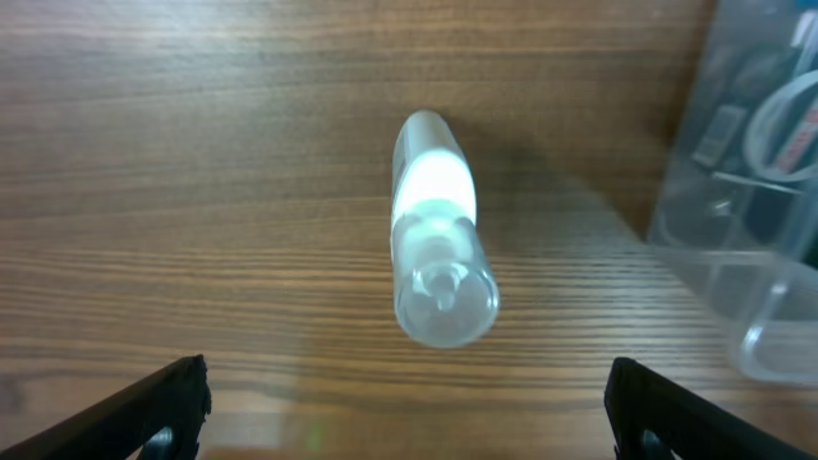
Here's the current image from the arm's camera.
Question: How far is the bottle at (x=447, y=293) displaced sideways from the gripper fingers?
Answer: right 1.1 cm

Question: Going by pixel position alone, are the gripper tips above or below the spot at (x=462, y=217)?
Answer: below

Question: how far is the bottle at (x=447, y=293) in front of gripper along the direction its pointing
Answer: roughly 2.5 cm

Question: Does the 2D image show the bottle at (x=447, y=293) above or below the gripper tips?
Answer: above

